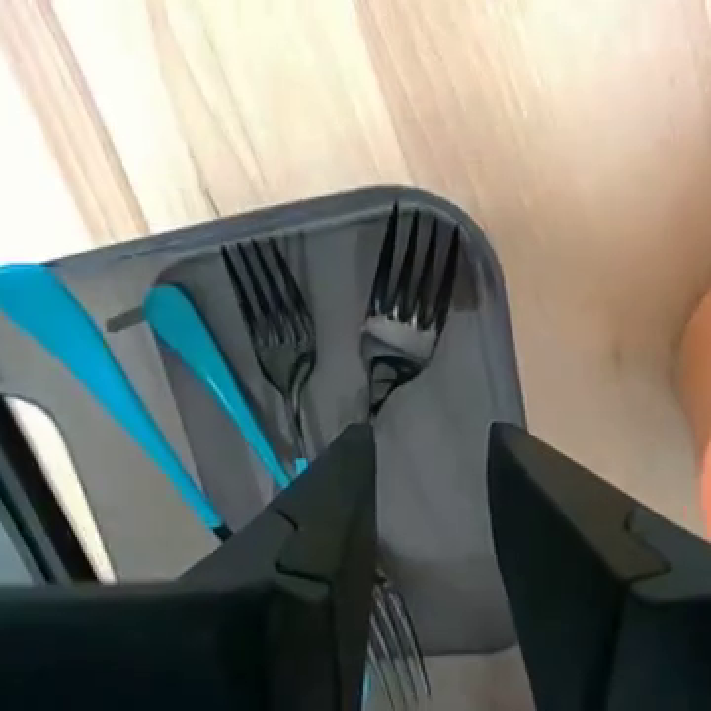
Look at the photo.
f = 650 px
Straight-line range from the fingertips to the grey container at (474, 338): 120 millimetres.
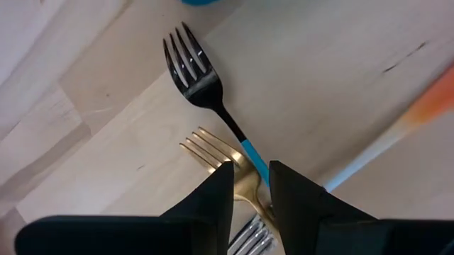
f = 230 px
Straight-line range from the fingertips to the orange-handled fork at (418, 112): 87 millimetres.
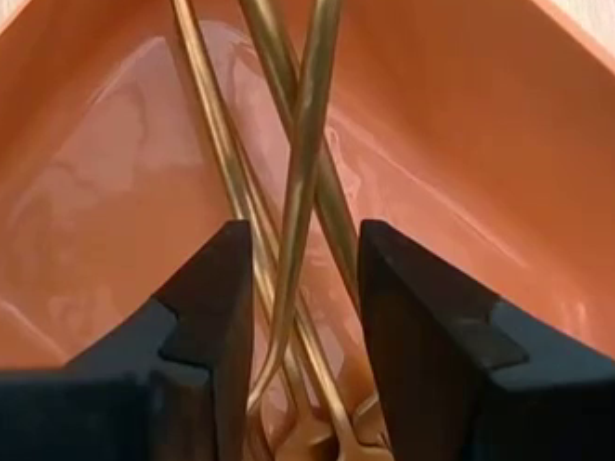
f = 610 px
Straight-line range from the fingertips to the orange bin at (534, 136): 73 millimetres.
